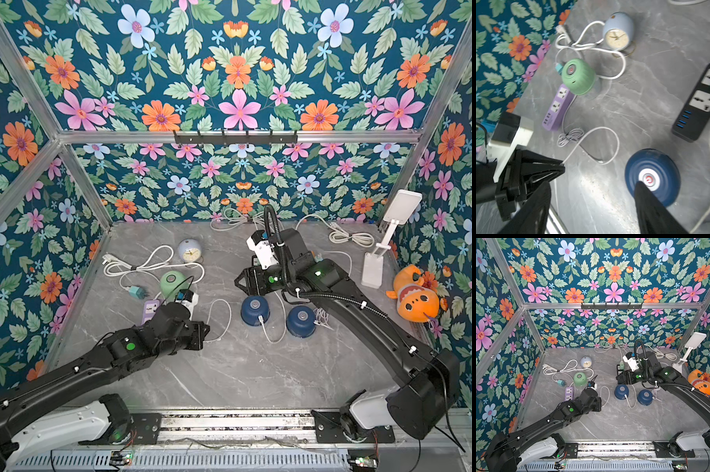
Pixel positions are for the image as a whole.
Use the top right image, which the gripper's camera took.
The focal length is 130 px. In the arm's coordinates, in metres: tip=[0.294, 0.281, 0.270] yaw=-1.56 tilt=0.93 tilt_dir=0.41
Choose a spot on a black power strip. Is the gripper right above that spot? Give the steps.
Black power strip: at (699, 105)
Where the gripper would land: (630, 178)
Gap right in the picture ≈ 0.134 m
Gap up in the picture ≈ 0.127 m
Picture right, in the arm's axes = (cos(yaw), sin(yaw)) = (cos(-1.56), sin(-1.56)) = (0.011, -1.000)
Picture up, in the arm's axes = (-sin(yaw), cos(yaw)) = (1.000, 0.011)
Move = gap right × picture right + gap up × picture up = 0.134 × (0.011, -1.000) + 0.127 × (1.000, 0.011) = (0.128, -0.133) m
New position = tip + move = (0.294, 0.281) + (0.128, -0.133) = (0.422, 0.148) m
Distance to move = √(0.128² + (-0.133)²) = 0.185 m
Lined up (within 0.02 m)? 0.185 ≥ 0.02, so no
